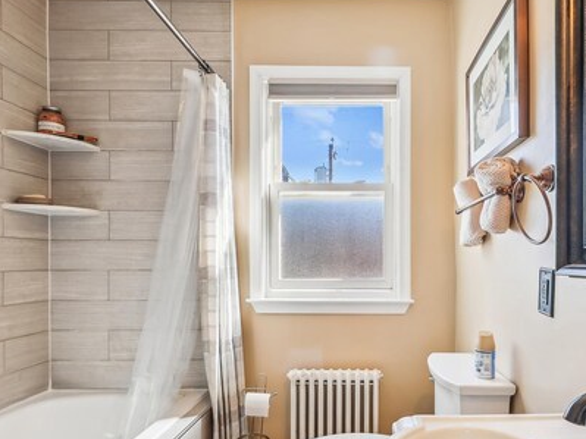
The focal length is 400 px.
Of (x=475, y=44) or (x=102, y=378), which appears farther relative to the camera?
(x=102, y=378)

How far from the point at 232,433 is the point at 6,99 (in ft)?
5.87

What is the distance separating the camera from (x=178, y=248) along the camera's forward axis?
1857mm

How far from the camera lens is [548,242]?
0.94 m

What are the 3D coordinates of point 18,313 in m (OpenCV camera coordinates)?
(-1.21, 0.44, 2.00)

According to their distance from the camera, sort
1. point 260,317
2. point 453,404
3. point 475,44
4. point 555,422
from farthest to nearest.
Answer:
point 260,317 > point 475,44 > point 453,404 > point 555,422

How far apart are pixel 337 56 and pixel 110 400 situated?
2029 mm

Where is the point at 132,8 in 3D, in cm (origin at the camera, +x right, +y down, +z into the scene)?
(-77, -105, 225)

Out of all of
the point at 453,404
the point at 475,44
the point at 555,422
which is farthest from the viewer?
the point at 475,44

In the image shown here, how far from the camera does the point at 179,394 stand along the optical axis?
1885 millimetres

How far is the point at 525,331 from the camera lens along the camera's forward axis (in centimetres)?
105

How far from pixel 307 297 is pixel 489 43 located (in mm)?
1383

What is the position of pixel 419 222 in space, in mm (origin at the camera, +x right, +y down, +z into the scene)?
(654, 17, 1945)

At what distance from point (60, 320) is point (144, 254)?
526mm

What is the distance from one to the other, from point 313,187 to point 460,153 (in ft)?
2.51

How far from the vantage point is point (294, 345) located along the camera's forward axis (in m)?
1.97

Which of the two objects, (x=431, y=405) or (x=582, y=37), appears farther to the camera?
(x=431, y=405)

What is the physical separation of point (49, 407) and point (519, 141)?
2.28 meters

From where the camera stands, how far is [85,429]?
6.47 ft

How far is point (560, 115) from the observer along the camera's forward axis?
0.87 metres

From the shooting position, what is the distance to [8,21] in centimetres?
208

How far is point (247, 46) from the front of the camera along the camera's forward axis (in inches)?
84.4

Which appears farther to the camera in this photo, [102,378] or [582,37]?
[102,378]
